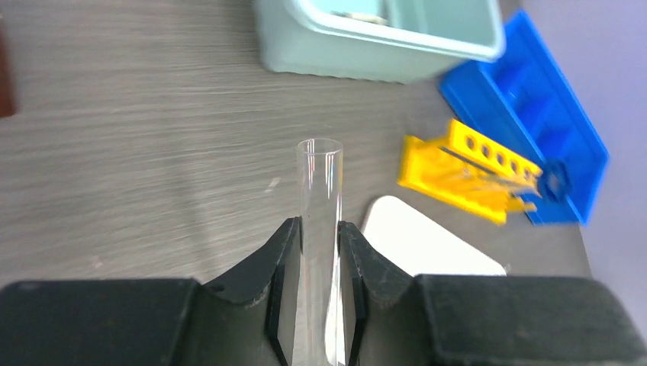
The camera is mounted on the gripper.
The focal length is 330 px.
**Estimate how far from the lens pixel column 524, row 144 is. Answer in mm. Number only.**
524

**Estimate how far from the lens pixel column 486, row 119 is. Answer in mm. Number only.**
540

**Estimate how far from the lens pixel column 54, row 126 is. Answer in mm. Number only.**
298

